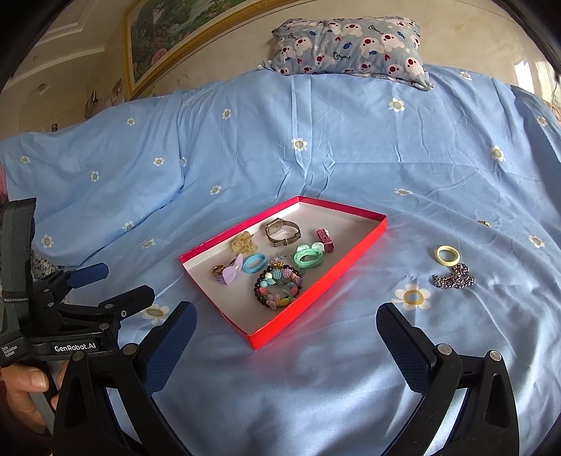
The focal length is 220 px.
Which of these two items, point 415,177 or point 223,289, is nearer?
point 223,289

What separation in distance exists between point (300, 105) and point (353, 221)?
1.430 ft

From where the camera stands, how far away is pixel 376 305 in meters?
0.209

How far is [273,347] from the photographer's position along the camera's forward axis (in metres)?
0.189

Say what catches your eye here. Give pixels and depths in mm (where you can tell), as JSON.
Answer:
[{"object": "patterned pillow", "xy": [350, 46]}, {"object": "silver chain", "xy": [454, 276]}, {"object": "pale yellow ring", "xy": [447, 254]}, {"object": "beaded bracelet", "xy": [280, 286]}, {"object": "metal watch", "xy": [283, 232], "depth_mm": 393}, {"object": "shallow red box", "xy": [354, 253], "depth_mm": 272}]

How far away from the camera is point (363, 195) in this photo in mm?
449

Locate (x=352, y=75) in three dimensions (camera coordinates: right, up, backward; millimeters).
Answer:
(213, 519, -510)

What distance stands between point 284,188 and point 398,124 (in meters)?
0.382

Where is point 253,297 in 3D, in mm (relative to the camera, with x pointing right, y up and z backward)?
(-39, -71, -259)

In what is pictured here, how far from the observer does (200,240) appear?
0.394 m

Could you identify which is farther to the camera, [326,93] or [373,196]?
[326,93]

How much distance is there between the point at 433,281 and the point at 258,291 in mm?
221

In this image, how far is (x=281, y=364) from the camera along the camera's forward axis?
0.552ft

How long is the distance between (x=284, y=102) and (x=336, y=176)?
0.980ft

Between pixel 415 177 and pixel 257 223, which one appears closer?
pixel 257 223

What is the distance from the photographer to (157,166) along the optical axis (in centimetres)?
76.6

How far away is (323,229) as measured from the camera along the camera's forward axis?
362 millimetres

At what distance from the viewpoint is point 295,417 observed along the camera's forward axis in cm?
11.8
